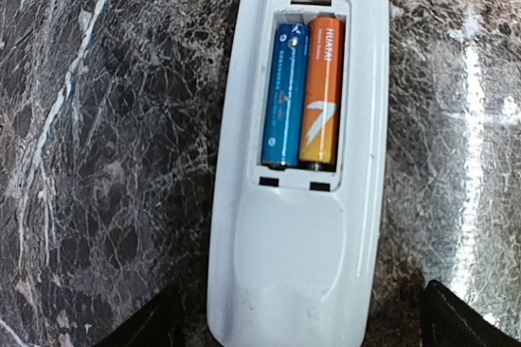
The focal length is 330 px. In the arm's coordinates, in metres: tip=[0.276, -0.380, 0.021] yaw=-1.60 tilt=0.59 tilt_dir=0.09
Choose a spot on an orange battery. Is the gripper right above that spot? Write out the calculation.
Orange battery: at (325, 60)
Where the gripper would land: (302, 304)
Offset right in the picture ~ 0.009 m
Offset up in the picture ~ 0.072 m
Picture right, in the arm's axes = (cos(yaw), sin(yaw)) = (cos(-1.60), sin(-1.60)) = (-0.029, -1.000)
Picture up, in the arm's axes = (-sin(yaw), cos(yaw)) = (1.000, -0.029)
Move = offset right * picture right + offset up * picture up = 0.009 * (-0.029, -1.000) + 0.072 * (1.000, -0.029) = (0.072, -0.011) m
New position = tip + move = (0.276, -0.380) + (0.072, -0.011) = (0.348, -0.391) m
Distance to move = sqrt(0.072**2 + (-0.011)**2) = 0.073 m
Lined up (within 0.02 m)? 0.073 >= 0.02, so no
